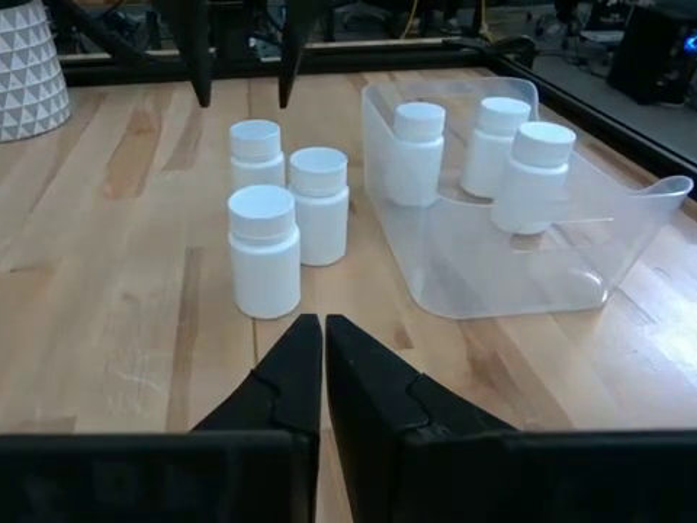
Does the round cap at 315,161 fit in 55 millimeters of space side to side? Return a boolean.

true

In this picture, how far from the camera is the outer bottle at 320,189 in mm?

287 millimeters

